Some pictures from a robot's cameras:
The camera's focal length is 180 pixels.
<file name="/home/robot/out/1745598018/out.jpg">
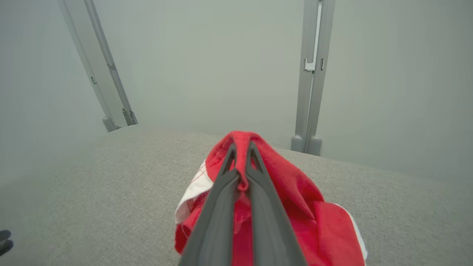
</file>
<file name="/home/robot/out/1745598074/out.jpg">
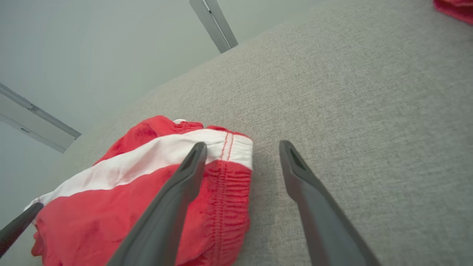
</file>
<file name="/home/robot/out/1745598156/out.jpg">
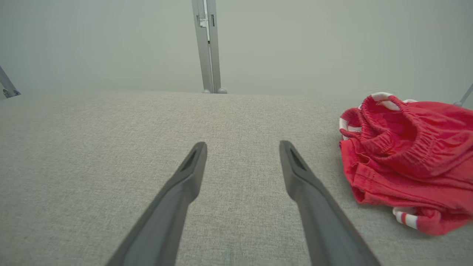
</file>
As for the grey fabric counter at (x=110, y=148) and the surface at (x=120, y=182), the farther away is the grey fabric counter at (x=110, y=148).
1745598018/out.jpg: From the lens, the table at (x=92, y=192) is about 12.0 in away.
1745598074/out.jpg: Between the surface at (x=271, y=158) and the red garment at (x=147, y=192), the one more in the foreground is the red garment at (x=147, y=192).
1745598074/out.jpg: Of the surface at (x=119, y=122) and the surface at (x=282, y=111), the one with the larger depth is the surface at (x=119, y=122).
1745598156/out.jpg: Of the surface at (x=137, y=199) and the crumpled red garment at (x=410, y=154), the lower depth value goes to the crumpled red garment at (x=410, y=154).
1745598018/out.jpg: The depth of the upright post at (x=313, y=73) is 22.0 in.
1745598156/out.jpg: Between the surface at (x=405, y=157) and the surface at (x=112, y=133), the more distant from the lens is the surface at (x=112, y=133).
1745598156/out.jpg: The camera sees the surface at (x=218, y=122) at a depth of 12.0 in.
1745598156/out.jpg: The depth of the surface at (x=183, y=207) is 2.9 in.
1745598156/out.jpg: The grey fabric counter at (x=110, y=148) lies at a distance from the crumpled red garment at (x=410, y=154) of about 13.6 in.
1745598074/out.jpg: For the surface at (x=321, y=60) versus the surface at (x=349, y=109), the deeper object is the surface at (x=321, y=60).
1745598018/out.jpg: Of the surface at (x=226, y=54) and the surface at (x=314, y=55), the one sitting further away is the surface at (x=226, y=54).
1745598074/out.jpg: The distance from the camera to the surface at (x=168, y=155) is 4.9 in.
